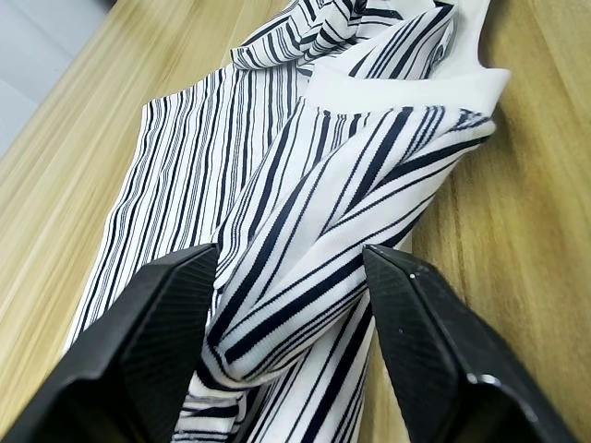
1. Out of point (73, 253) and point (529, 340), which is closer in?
Point (529, 340)
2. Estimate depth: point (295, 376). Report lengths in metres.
Roughly 0.104 m
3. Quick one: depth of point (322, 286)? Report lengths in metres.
Roughly 0.097 m
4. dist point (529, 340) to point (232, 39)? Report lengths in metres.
Roughly 0.374 m
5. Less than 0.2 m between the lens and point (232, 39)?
No
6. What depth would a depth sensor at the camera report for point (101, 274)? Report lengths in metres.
Roughly 0.217 m
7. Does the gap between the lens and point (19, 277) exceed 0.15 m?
Yes
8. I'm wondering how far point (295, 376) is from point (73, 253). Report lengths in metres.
Roughly 0.259 m
